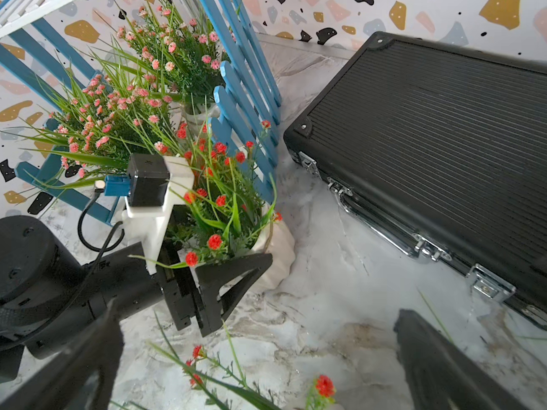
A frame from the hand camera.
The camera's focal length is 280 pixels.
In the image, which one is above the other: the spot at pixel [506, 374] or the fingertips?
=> In the image, the fingertips are above the spot at pixel [506, 374].
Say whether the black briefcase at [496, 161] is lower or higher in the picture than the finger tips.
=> In the picture, the black briefcase at [496, 161] appears higher than the finger tips.
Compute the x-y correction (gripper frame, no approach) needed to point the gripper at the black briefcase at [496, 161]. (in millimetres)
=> Move the gripper 208 millimetres to the right and 21 millimetres down.
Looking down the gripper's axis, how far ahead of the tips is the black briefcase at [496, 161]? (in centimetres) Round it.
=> Roughly 16 centimetres.
